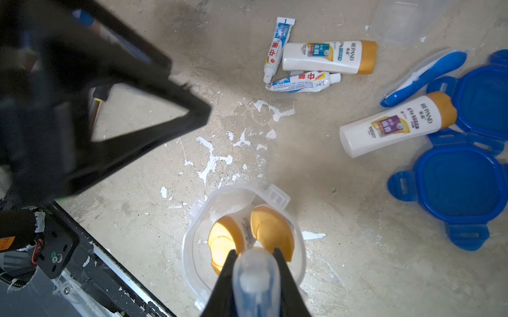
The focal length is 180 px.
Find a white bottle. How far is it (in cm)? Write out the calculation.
Pixel: (426, 115)
Endpoints: (392, 108), (403, 139)
Span in pixels = sqrt((403 - 392)^2 + (139 - 108)^2) = 33 px
Actual span: about 3.7 cm
Distance from the camera = focal length * actual span / span in pixels = 180 * 3.7 / 33 = 20.2 cm
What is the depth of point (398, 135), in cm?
20.6
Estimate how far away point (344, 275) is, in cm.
21.8
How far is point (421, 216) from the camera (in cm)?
21.0
